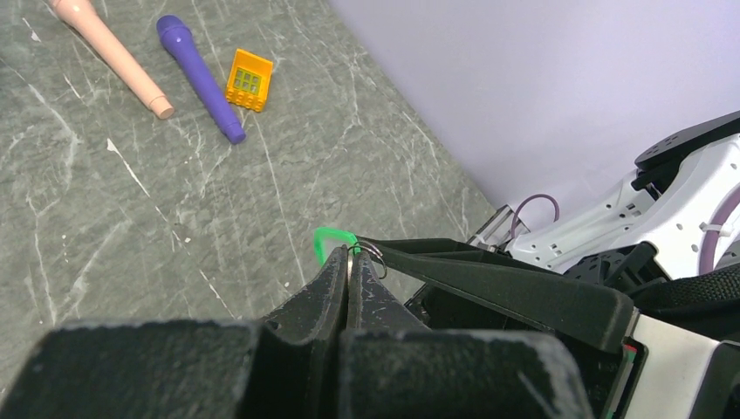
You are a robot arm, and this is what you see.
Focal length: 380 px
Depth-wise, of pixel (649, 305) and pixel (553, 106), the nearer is pixel (649, 305).
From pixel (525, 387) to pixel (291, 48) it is thirty-three inches.
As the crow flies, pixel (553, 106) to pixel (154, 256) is twenty-eight inches.
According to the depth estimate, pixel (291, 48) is thirty inches from the camera.
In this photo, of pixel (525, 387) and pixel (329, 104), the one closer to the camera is pixel (525, 387).
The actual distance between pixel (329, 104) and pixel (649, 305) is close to twenty-five inches.
